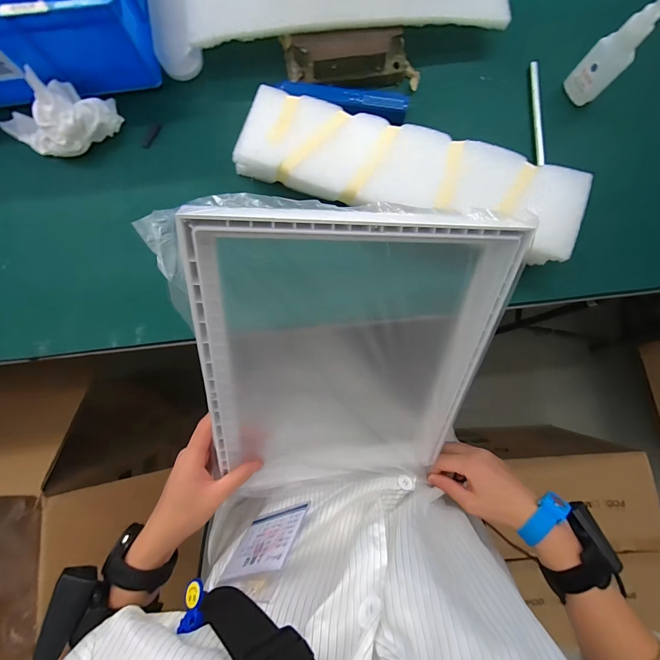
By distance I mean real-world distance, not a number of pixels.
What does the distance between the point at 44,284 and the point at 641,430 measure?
1.37 meters

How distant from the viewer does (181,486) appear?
326 mm

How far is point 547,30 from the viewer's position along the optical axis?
34.1 cm

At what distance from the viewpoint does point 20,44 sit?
0.28 meters

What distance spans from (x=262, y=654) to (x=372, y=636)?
6.7 cm

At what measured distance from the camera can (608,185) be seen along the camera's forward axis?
36.9 centimetres

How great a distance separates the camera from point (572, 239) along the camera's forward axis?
0.29 metres

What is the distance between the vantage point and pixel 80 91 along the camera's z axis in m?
0.32

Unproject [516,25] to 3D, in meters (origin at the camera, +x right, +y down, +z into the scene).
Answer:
(0.205, -0.334, 0.344)

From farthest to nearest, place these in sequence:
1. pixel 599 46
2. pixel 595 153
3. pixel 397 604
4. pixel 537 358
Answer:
pixel 537 358 > pixel 595 153 > pixel 599 46 > pixel 397 604

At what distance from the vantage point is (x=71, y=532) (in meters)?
0.43

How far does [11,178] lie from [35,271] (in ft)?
0.34

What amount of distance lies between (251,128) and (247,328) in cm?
19.2

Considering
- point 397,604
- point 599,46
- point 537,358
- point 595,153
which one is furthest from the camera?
point 537,358

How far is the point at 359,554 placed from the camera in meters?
0.25

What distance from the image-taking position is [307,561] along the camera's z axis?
0.29 metres

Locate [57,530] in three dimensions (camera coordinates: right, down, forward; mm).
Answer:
(-365, 268, 420)

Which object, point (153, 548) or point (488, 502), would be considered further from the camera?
point (488, 502)

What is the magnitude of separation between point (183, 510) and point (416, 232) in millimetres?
353

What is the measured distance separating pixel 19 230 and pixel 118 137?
142 millimetres

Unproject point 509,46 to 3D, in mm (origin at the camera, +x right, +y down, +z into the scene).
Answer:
(197, -312, 344)

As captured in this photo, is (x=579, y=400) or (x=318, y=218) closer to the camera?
(x=318, y=218)

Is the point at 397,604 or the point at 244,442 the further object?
the point at 244,442
